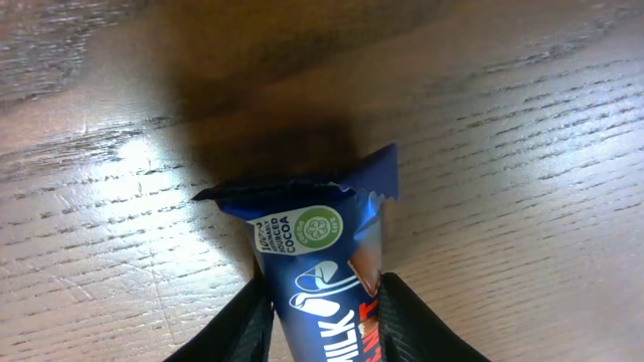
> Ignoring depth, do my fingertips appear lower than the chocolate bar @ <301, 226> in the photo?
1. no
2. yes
2
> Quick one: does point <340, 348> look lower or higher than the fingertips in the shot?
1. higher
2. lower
2
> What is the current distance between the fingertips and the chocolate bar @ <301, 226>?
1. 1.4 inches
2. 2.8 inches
1
